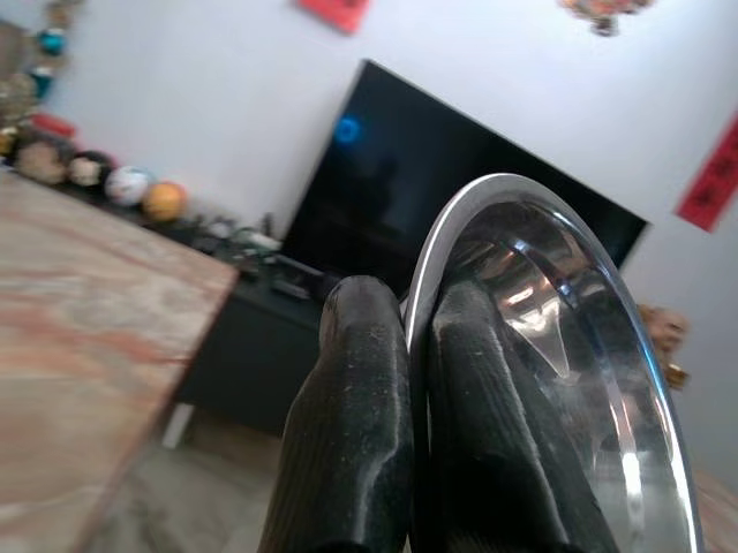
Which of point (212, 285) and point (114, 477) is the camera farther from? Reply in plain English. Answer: Ranking point (212, 285) and point (114, 477) by depth, the farther comes out as point (212, 285).
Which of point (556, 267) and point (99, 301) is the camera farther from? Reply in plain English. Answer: Ranking point (556, 267) and point (99, 301) by depth, the farther comes out as point (99, 301).
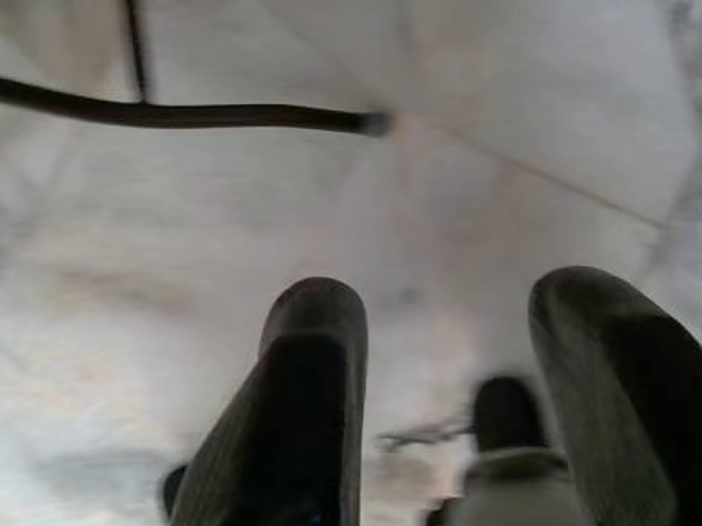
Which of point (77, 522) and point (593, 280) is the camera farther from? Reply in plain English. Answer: Ranking point (77, 522) and point (593, 280) by depth, the farther comes out as point (77, 522).
